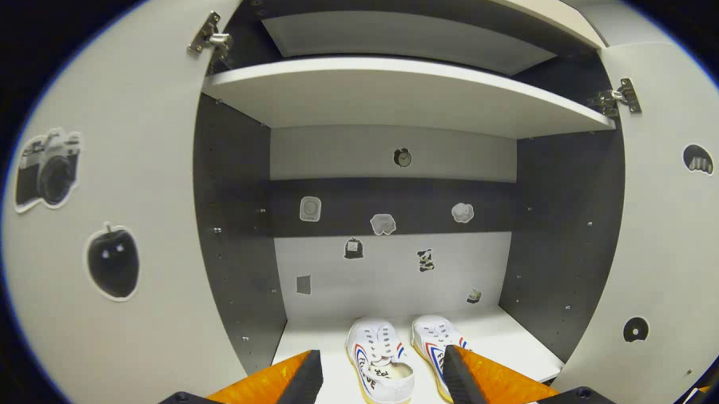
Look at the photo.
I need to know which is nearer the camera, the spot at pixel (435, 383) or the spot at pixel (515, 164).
spot at pixel (435, 383)
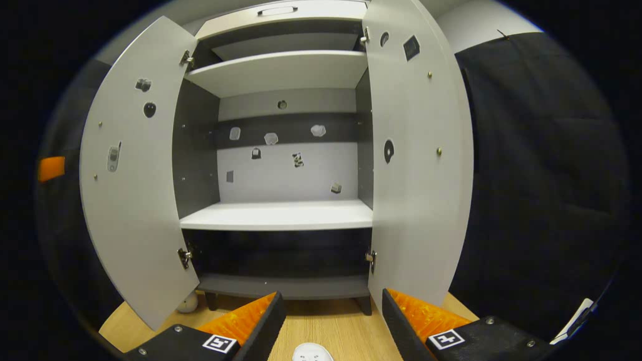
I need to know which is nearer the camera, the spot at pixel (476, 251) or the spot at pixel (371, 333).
spot at pixel (371, 333)
